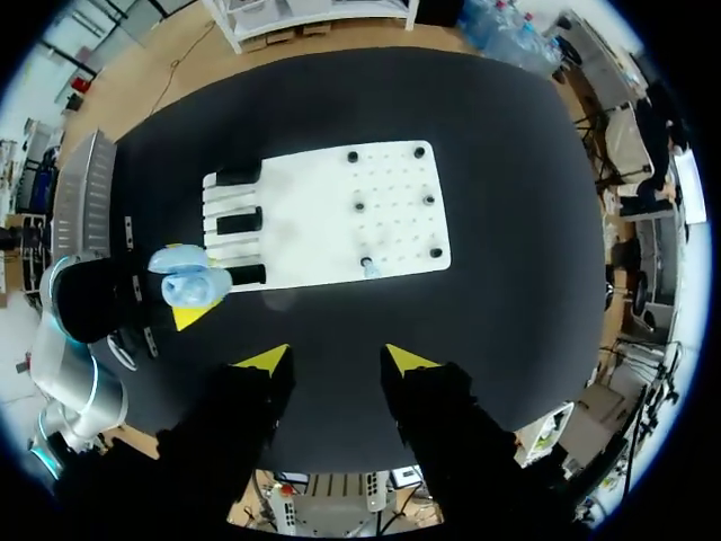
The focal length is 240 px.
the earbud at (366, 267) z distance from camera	23 cm
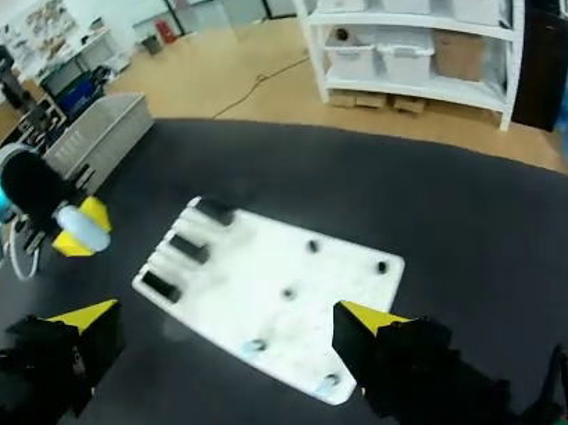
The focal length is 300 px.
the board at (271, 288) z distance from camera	31 cm
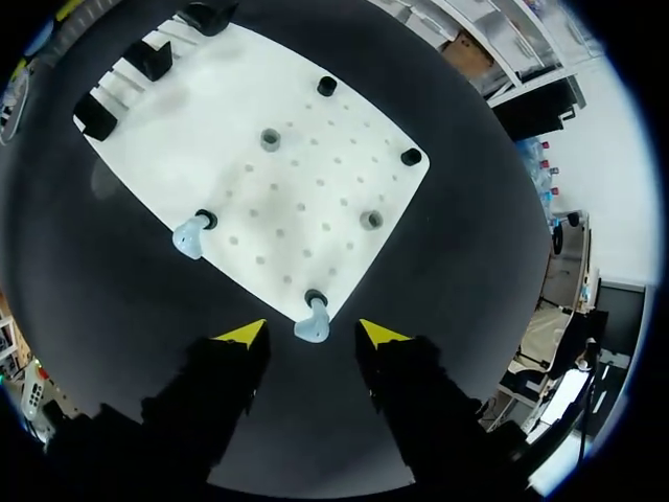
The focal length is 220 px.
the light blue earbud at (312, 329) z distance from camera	10 cm
